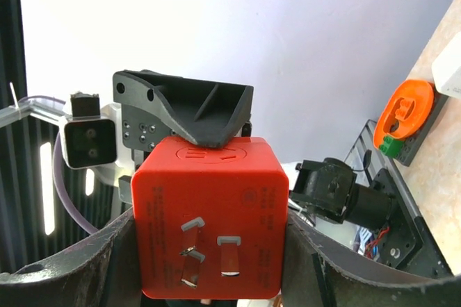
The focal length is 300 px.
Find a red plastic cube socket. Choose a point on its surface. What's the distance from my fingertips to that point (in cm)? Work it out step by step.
Where the fingertips would meet: at (214, 209), depth ≈ 14.9 cm
Red plastic cube socket: at (211, 193), depth ≈ 11.4 cm
Forward = object depth - fingertip depth = 11.4 - 14.9 = -3.5 cm
Right of the fingertips ≈ 0.0 cm
Down from the fingertips ≈ -1.1 cm
Total distance = √(forward² + right² + down²) = √((-3.5)² + 0.0² + (-1.1)²) = 3.7 cm
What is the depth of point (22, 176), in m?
2.743
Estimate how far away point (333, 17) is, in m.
0.617
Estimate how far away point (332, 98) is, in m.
0.701
